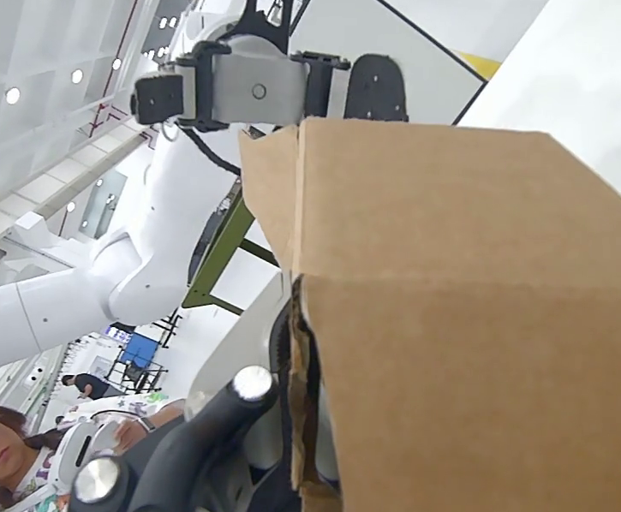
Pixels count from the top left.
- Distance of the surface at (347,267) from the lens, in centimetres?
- 7.8 cm
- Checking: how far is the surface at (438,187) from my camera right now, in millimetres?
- 106 mm
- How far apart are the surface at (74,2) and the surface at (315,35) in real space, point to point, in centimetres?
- 566.9 cm
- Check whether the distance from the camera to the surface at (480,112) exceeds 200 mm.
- Yes
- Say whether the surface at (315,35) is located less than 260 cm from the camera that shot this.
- Yes
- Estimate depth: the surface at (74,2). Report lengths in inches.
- 211.0 in
